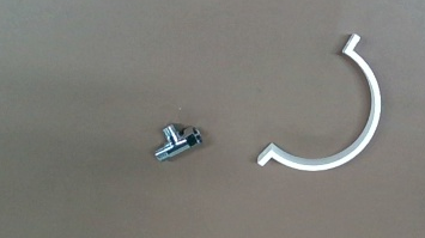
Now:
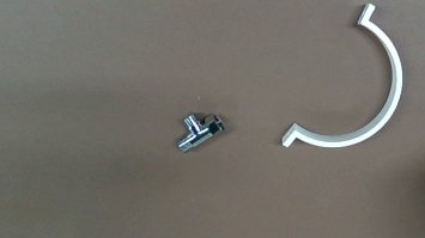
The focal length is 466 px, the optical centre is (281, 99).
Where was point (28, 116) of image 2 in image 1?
[8, 111]
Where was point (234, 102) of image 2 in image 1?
[214, 116]
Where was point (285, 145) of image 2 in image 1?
[260, 163]
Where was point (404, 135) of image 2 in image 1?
[377, 165]
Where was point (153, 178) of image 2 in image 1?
[127, 184]
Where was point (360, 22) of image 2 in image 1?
[345, 51]
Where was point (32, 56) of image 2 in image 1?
[20, 52]
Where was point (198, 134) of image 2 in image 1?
[175, 145]
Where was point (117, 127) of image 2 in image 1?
[97, 130]
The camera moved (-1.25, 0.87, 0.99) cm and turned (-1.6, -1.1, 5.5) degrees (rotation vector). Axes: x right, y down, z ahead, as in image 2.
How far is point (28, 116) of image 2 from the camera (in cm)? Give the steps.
Match in image 1: (8, 111)
Lens distortion: small
Without the rotation = (8, 111) rotated by (1.6, 1.1, -5.5) degrees = (22, 123)
Parallax in y = 123 - 116 = 7 px, too small to triangulate
Estimated depth ≈ 56.3 cm
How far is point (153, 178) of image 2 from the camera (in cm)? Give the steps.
Match in image 1: (127, 184)
Lens distortion: small
Without the rotation = (127, 184) rotated by (1.6, 1.1, -5.5) degrees = (146, 184)
Parallax in x = 146 - 153 = -7 px, too small to triangulate
Estimated depth ≈ 57.8 cm
